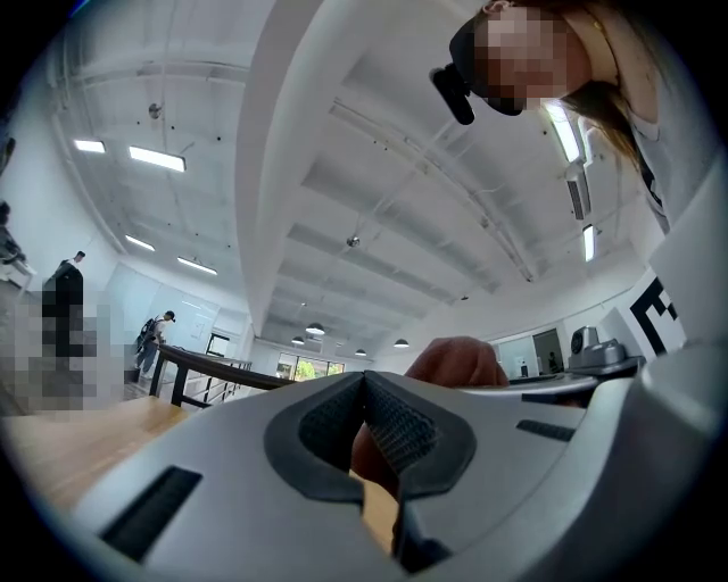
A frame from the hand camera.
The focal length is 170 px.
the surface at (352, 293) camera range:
198 inches
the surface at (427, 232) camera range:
120 inches
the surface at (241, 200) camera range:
45 inches
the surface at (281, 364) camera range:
240 inches
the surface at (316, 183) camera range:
95 inches
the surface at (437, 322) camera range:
220 inches
